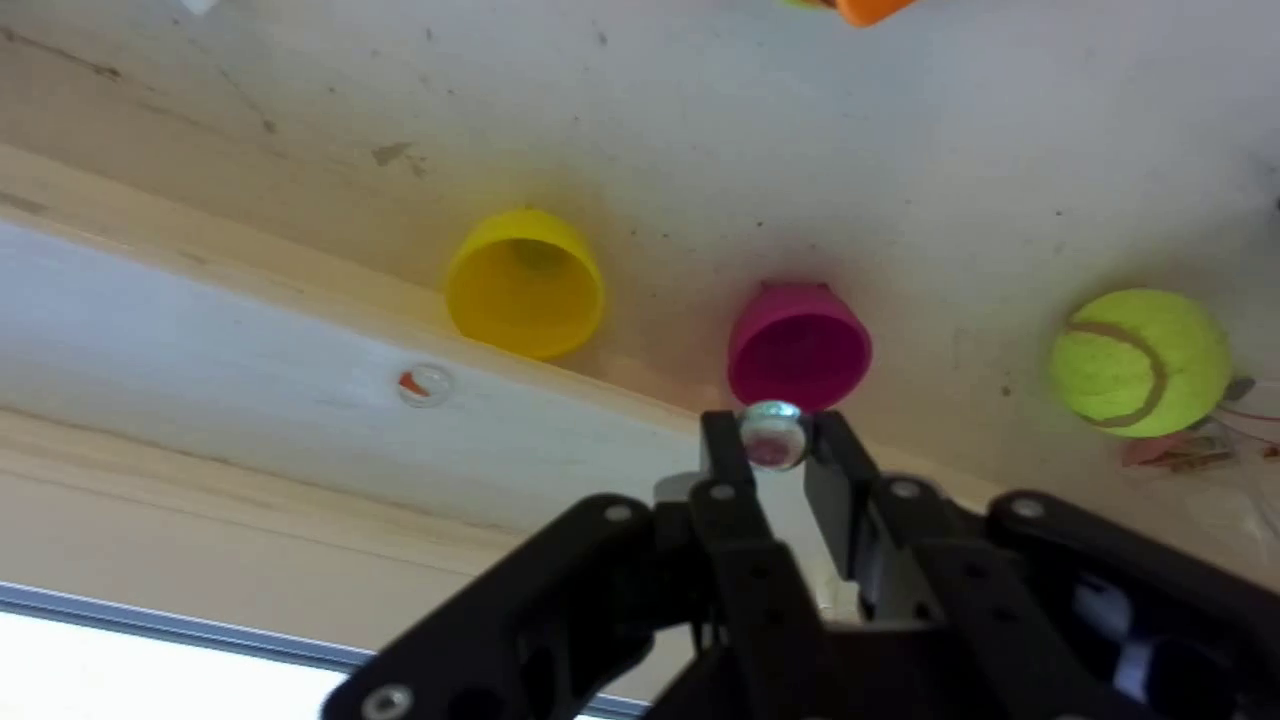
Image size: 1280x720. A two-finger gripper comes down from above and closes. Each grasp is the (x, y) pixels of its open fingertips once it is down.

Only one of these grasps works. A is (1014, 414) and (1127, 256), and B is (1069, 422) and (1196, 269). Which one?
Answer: B

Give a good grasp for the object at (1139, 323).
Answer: [[1036, 409], [1233, 290]]

